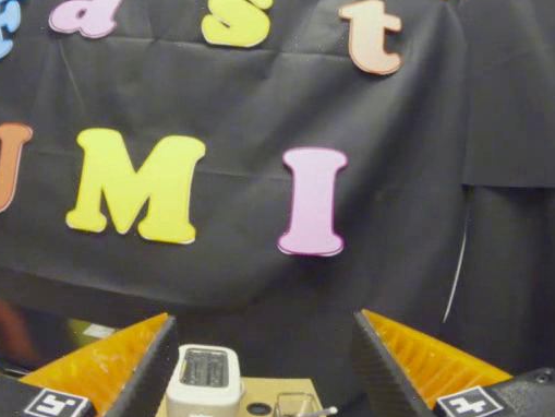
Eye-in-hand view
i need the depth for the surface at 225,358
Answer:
Its depth is about 64.5 cm.
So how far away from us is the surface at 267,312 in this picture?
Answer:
Approximately 88.8 cm.
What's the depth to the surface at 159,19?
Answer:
Roughly 83.3 cm from the viewpoint.
